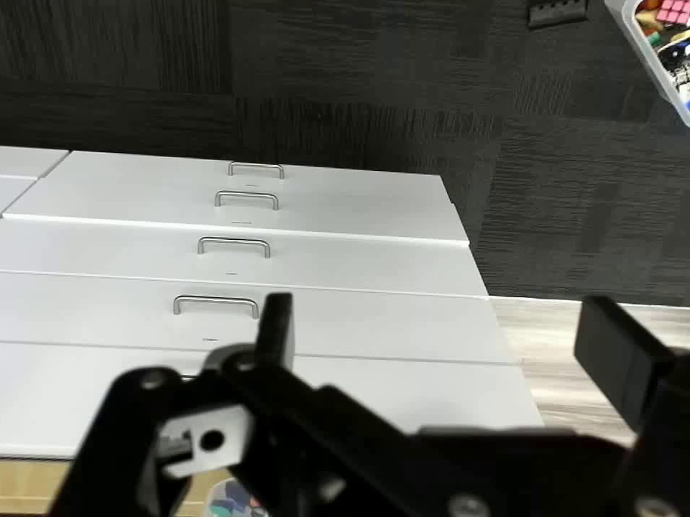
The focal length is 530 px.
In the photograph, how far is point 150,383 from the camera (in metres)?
0.10

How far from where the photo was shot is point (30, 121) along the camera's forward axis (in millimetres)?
1164

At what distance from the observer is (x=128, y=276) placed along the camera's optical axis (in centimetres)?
74.5

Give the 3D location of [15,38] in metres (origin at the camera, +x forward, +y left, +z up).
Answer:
(1.069, 0.672, 0.450)

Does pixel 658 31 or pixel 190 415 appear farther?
pixel 658 31

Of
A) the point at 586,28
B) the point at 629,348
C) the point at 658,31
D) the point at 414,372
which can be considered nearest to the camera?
the point at 629,348

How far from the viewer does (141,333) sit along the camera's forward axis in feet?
2.13

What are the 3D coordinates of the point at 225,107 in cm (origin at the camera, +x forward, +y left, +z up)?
(115.6, 26.3, 33.3)

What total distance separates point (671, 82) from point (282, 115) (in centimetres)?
78.6

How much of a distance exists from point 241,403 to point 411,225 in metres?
0.85

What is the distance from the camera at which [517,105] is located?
1.17 metres

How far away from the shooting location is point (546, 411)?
1.73 metres

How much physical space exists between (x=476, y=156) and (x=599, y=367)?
1.14 metres

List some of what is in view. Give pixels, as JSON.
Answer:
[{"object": "bin", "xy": [231, 499]}]

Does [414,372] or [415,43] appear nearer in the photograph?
[414,372]

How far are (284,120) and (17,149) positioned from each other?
21.68 inches

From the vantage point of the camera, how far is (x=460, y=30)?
3.547 feet

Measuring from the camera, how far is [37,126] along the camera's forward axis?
1.17 metres
